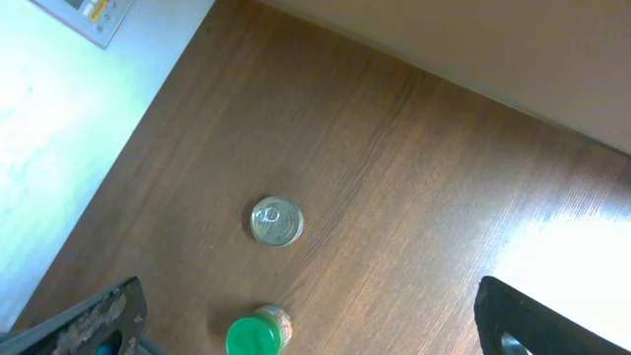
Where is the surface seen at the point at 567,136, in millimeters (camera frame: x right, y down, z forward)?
(357, -56, 443)

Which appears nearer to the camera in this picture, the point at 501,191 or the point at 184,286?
the point at 501,191

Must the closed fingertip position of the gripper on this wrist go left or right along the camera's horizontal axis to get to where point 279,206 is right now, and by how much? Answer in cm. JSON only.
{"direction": "left", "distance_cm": 4.9}

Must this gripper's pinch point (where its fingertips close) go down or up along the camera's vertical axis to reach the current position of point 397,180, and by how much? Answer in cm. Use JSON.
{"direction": "up", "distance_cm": 2.8}

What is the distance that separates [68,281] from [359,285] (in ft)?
1.706

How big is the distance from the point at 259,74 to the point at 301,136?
14.2 cm

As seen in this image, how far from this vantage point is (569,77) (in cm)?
36.7

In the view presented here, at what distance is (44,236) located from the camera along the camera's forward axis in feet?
1.796

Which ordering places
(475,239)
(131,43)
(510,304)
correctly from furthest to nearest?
(131,43), (475,239), (510,304)

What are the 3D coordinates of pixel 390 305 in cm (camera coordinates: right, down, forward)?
(11.1, 18.2, 45.1)

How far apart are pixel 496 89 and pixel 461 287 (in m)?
0.284

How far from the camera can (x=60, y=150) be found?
19.59 inches

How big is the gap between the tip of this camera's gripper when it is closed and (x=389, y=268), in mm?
394

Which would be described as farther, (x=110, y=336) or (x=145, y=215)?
(x=145, y=215)

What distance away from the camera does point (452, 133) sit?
0.477 m

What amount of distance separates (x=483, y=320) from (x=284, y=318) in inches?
16.23

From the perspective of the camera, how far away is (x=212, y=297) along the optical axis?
50.7 cm

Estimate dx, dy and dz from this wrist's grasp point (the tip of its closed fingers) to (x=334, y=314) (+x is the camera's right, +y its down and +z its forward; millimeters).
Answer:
(32, 166, 369)

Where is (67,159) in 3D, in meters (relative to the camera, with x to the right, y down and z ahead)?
(-0.397, -0.028, 0.514)

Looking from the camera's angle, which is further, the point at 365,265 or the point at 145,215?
the point at 145,215

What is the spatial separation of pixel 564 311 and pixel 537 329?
457mm

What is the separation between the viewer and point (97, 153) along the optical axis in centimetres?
55.6

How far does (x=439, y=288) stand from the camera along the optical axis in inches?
17.39

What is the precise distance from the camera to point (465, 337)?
424 millimetres

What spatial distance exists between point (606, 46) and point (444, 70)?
19.6 cm

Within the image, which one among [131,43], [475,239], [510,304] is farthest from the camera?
[131,43]

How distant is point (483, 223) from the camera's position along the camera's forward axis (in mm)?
445
